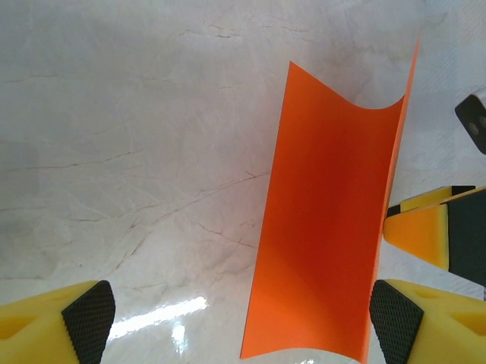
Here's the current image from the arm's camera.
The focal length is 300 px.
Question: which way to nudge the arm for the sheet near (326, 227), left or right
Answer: right

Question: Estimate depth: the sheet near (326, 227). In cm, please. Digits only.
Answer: 21.5

